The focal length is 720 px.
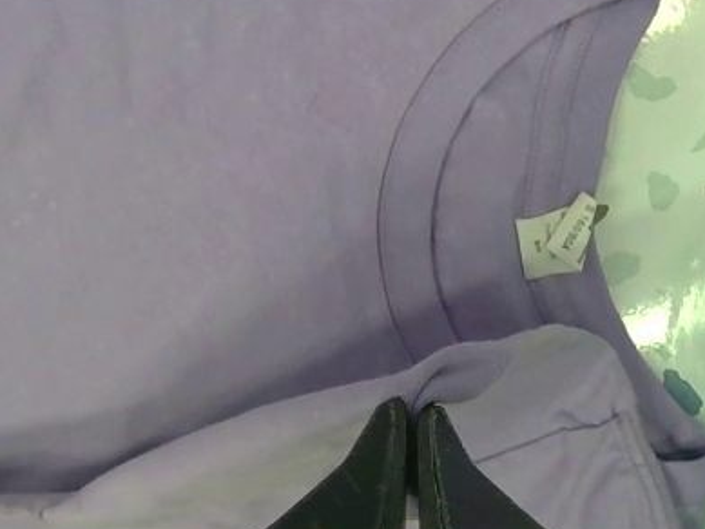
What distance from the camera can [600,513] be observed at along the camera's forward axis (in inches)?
10.23

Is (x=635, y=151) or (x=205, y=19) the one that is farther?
(x=205, y=19)

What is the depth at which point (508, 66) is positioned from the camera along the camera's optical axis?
0.829ft

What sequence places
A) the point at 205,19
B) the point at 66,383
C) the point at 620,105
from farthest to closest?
the point at 66,383, the point at 205,19, the point at 620,105

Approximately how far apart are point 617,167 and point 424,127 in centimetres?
7.1

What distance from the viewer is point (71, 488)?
332mm

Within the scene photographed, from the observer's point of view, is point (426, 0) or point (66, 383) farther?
point (66, 383)

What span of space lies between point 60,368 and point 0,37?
0.442 feet

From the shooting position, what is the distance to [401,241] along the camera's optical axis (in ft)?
0.900

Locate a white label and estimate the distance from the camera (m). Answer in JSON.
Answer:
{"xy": [557, 243], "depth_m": 0.261}

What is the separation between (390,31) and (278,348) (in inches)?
5.10

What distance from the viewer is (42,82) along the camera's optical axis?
292 mm

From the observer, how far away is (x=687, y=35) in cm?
23.7

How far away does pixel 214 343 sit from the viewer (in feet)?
0.986

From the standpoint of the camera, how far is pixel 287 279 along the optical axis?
0.288 metres

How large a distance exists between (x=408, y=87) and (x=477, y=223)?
5.5 cm

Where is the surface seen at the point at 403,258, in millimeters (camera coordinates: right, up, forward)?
(20, 2, 275)

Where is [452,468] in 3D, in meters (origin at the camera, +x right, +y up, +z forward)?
(0.014, -0.029, 0.100)
